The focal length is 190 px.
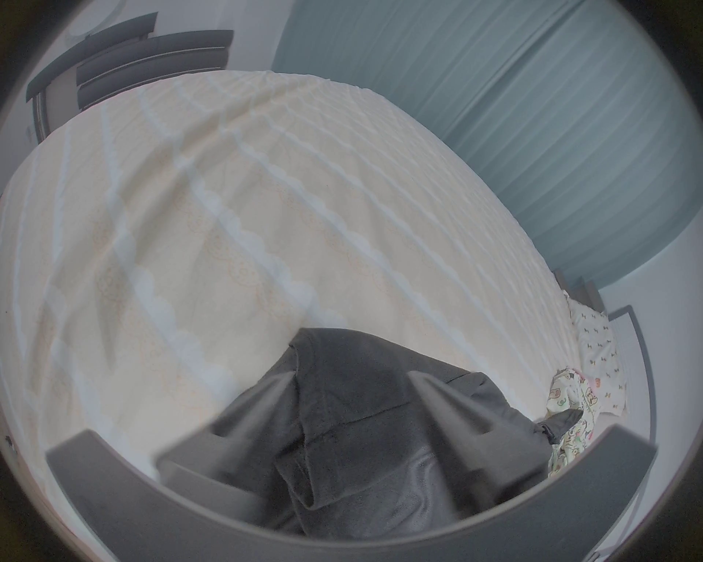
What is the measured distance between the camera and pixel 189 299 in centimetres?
9.5

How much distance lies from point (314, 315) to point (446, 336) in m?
0.135

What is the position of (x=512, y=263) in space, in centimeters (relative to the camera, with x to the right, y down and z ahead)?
(40.6, -4.2, 38.5)

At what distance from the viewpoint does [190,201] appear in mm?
118

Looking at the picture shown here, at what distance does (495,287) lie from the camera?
278mm

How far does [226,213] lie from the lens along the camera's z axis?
0.427 ft

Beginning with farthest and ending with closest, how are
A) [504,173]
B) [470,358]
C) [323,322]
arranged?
1. [504,173]
2. [470,358]
3. [323,322]

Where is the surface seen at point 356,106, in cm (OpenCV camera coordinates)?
(1.8, -50.9, 43.1)

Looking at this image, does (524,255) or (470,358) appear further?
(524,255)

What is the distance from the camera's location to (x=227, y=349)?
95 millimetres

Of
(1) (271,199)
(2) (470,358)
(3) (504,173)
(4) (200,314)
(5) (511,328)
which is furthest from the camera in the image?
(3) (504,173)

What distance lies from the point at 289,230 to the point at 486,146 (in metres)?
1.357

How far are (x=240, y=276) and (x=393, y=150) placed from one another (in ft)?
1.261

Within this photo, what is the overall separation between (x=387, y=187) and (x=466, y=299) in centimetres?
18.7

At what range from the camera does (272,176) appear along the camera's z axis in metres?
0.168

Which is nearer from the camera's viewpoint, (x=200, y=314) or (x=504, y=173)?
(x=200, y=314)

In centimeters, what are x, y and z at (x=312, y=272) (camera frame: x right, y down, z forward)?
(-2.9, -0.6, 14.2)

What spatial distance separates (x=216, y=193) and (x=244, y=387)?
0.152 metres

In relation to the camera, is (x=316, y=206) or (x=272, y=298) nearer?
(x=272, y=298)

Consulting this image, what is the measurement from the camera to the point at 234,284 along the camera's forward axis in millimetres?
113

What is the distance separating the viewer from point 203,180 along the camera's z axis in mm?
130

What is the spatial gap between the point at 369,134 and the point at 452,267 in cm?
31.8

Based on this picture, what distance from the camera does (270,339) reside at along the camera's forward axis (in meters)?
0.109
